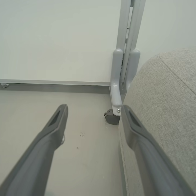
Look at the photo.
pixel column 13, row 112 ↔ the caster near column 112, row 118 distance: 18.4 inches
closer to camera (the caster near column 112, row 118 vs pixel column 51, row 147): pixel column 51, row 147
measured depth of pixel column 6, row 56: 24.0 inches
